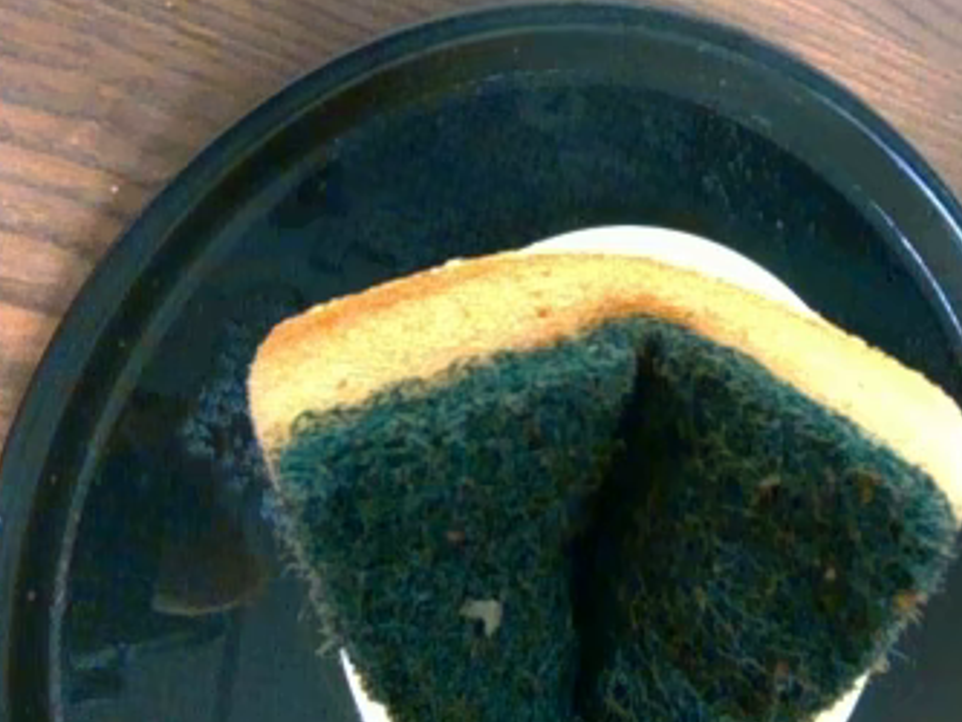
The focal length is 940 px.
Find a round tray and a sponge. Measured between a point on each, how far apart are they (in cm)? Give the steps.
Round tray: pixel (535, 122), depth ≈ 28.7 cm
Sponge: pixel (631, 489), depth ≈ 7.3 cm
Difference across the image ≈ 8.4 cm
Depth difference = 28.7 − 7.3 = 21.4 cm
Straight-line distance = √(difference across the image² + depth difference²) = √(8.4² + 21.4²) = 23.0 cm
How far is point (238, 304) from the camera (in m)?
0.246
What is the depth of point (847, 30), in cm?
35.8
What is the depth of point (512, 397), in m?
0.066
